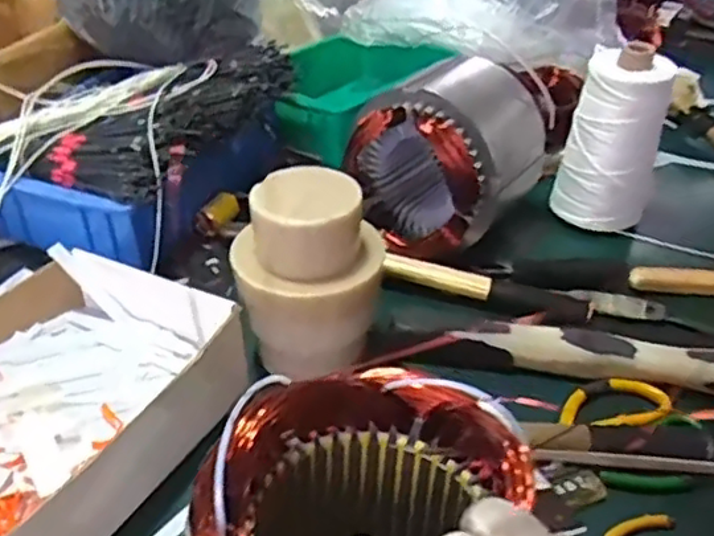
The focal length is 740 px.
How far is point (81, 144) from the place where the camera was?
0.689 metres

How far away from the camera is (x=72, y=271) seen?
23.40 inches

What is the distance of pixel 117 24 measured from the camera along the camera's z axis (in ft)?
2.620

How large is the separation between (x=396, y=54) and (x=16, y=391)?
2.388 ft

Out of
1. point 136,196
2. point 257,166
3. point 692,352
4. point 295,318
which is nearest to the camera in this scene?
point 295,318

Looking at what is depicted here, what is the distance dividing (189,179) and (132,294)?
0.222 m

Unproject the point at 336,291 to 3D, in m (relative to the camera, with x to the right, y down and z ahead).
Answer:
(-0.015, 0.017, 0.519)

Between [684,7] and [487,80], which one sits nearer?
[487,80]

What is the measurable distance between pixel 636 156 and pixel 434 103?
207 millimetres

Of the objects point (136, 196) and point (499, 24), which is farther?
point (499, 24)

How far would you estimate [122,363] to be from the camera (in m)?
0.546

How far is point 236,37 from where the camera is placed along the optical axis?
83.5 centimetres

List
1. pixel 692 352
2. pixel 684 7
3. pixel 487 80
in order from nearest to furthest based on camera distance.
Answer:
pixel 692 352 → pixel 487 80 → pixel 684 7

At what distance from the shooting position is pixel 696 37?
3.969 feet

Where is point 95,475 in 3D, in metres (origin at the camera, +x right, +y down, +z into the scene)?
(-0.168, 0.134, 0.464)

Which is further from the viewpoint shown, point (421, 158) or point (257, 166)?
point (257, 166)

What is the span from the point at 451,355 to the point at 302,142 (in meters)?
0.380

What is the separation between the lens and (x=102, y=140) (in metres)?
0.692

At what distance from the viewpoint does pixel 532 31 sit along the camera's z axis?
1045 mm

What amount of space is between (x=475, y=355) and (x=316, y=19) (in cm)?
62.0

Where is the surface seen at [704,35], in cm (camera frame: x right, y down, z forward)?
(54.1, -35.9, 120.7)

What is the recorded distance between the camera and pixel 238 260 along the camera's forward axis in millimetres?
543

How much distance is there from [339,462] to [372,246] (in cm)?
24.2
